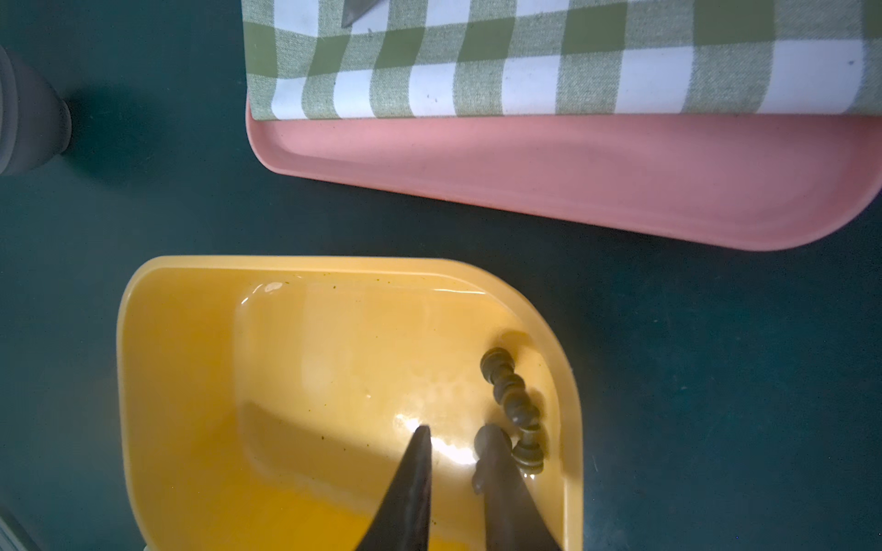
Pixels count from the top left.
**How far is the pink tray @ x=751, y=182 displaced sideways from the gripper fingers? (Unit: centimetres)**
12.0 centimetres to the right

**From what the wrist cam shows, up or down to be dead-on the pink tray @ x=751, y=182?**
up

